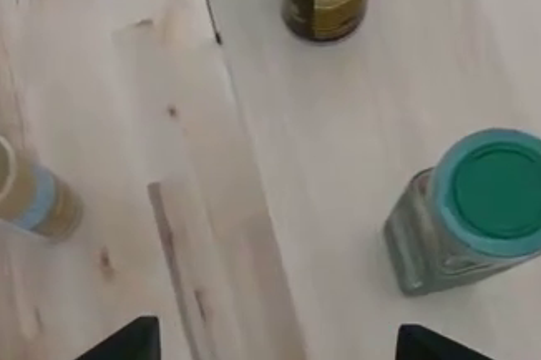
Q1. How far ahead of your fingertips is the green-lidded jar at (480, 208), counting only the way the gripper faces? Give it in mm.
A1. 76 mm

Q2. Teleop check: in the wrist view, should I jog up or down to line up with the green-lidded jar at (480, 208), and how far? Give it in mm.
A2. 8 mm up

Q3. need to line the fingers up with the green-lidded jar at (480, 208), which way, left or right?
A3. right

